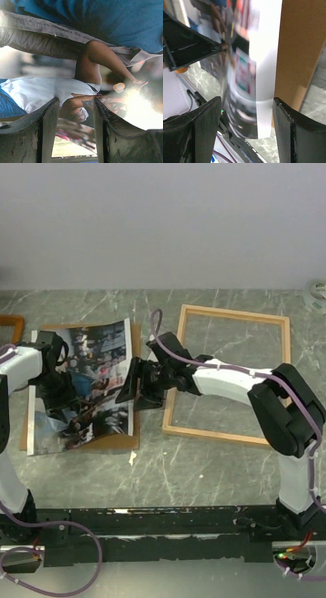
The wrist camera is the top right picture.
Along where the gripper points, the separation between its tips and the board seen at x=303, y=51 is 3 centimeters.
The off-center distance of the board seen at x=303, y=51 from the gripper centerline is 5 centimeters to the right.
